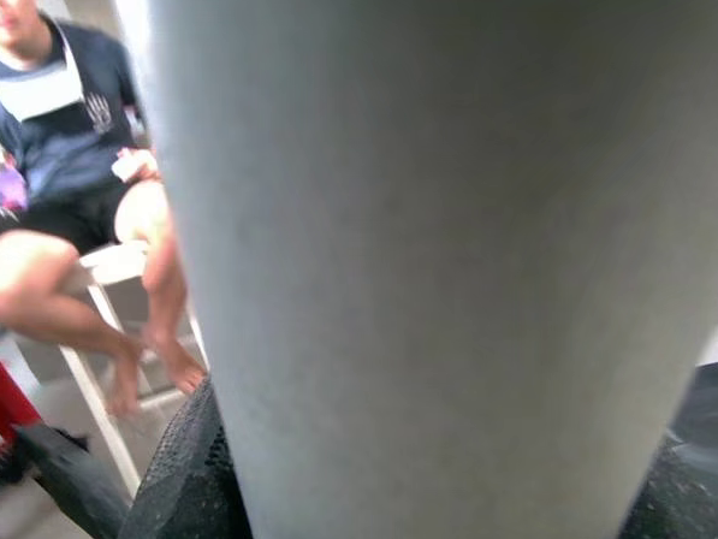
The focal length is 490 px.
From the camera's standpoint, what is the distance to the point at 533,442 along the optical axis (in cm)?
5.6

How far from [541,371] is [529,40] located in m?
0.032

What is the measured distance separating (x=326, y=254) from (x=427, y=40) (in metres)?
0.021

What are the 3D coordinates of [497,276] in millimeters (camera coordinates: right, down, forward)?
(13, 1, 47)

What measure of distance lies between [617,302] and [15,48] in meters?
1.306

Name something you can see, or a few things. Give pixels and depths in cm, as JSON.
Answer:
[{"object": "seated person", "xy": [49, 157], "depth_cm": 113.2}]

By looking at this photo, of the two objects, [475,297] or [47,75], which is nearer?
[475,297]

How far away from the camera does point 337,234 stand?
0.047 metres

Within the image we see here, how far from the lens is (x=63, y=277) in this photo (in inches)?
41.42

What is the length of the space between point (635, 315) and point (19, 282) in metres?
1.189

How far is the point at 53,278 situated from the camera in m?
1.033

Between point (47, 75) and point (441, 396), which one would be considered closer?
point (441, 396)

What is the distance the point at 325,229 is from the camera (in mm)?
47

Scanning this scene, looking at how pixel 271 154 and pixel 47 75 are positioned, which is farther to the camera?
pixel 47 75

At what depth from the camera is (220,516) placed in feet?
0.203

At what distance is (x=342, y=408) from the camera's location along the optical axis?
0.182 feet

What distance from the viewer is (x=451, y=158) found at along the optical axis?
0.142 feet

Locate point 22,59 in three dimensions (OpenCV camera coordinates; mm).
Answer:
(-734, -457, 1031)
